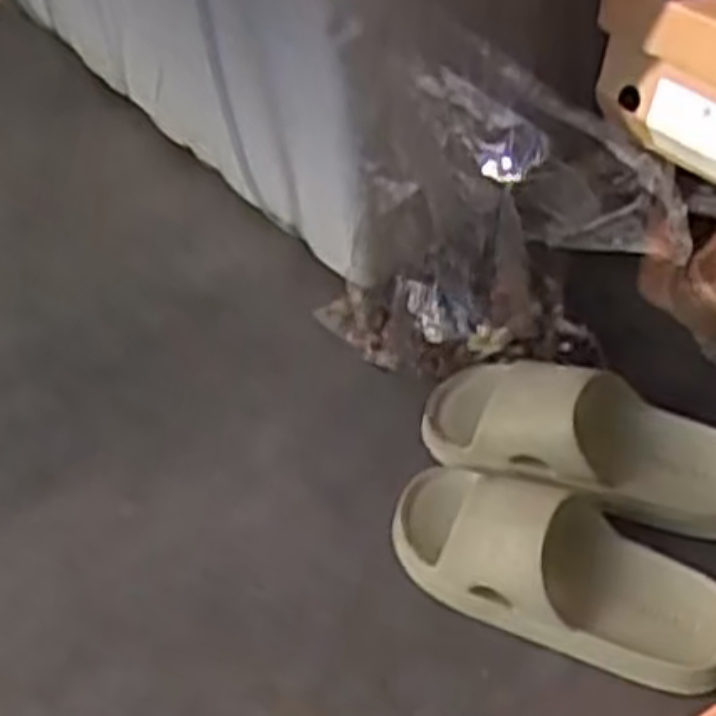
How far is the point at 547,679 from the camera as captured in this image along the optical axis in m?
0.753

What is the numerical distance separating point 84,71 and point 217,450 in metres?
0.425

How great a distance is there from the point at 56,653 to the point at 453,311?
14.85 inches

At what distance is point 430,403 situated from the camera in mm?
878

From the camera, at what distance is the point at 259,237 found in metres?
0.980

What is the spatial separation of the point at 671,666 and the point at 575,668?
0.212 feet

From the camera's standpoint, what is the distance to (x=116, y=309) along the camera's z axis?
96.3 centimetres

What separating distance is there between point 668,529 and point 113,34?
609 mm

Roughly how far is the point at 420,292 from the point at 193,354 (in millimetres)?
199

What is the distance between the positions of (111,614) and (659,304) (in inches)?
19.35

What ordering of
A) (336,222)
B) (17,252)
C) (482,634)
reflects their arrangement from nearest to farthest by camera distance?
1. (482,634)
2. (336,222)
3. (17,252)

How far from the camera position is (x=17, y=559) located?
32.18 inches

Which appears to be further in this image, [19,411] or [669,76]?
[19,411]

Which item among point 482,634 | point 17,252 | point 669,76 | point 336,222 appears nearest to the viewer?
point 669,76

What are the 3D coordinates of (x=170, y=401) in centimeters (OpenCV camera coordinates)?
(-14.7, 3.6, 90.4)

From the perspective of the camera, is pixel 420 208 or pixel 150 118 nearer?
pixel 420 208

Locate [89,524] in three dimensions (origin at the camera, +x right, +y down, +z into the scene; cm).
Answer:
(-19.7, 12.3, 84.0)

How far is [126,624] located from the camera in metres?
0.788

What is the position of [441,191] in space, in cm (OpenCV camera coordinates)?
(5.5, -10.6, 75.9)

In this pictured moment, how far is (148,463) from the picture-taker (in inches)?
35.11

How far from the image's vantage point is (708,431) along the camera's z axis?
2.708 ft

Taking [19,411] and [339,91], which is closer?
[339,91]

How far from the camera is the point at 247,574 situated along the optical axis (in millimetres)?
814
